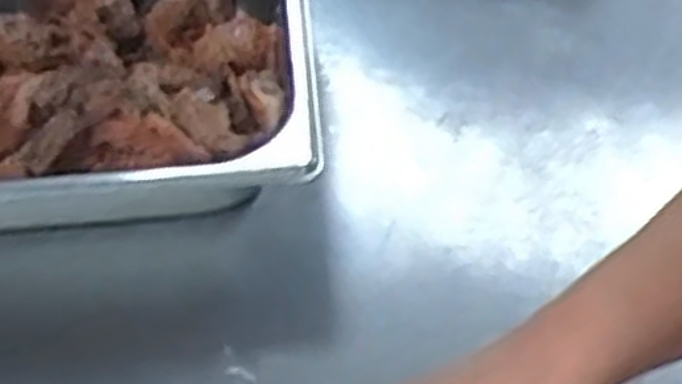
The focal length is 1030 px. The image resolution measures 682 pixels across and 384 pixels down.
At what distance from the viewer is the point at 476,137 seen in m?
0.679

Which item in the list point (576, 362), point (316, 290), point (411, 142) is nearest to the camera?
point (576, 362)

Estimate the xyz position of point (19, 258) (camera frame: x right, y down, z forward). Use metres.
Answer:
(-0.197, 0.041, 0.632)

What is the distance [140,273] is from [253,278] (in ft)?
0.231

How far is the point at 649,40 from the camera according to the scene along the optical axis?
0.739 meters

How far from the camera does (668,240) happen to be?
37.6 cm

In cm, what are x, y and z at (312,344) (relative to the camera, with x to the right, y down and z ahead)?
(-1.6, 8.6, 57.8)

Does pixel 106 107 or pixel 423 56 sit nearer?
pixel 106 107

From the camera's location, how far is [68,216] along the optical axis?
631 mm

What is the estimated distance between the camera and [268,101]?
0.635 metres

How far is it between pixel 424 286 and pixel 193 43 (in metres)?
0.243

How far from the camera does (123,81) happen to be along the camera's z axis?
65.9 centimetres

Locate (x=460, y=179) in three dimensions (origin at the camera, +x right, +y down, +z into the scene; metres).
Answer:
(0.076, -0.008, 0.654)

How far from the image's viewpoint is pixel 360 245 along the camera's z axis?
61.7 cm

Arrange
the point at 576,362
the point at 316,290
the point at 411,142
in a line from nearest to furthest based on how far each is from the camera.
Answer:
1. the point at 576,362
2. the point at 316,290
3. the point at 411,142

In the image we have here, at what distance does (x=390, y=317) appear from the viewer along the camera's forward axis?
588mm

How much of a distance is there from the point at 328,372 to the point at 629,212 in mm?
212

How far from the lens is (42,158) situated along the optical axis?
62.2 cm

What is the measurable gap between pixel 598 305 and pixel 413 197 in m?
0.283

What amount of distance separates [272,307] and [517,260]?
5.85 inches

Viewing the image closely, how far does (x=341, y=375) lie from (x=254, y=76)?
0.210 m

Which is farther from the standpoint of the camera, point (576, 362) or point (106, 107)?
point (106, 107)

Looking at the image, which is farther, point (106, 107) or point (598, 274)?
point (106, 107)
